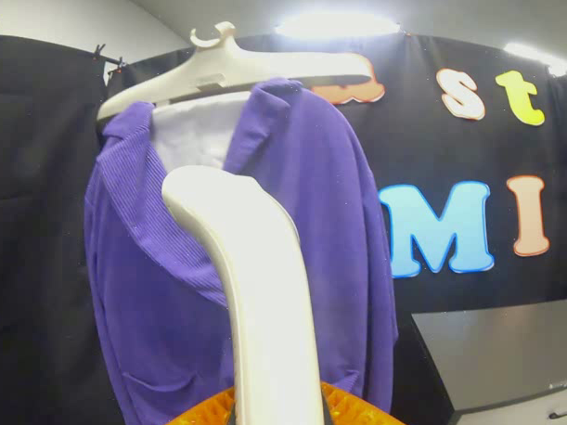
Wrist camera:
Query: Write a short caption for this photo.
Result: Purple jacket hanging before a black backdrop
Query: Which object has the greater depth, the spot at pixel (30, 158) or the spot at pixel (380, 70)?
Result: I think the spot at pixel (380, 70).
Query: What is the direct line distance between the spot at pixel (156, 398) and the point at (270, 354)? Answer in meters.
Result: 0.345 m or so.
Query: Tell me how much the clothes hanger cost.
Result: I can't tell the hanger's price from a photo.
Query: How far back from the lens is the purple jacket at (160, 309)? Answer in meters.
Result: Maybe 0.300 m.
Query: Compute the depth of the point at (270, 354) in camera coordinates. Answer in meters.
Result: Depth: 0.094 m.
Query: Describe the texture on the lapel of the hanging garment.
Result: Fine ribbed lines
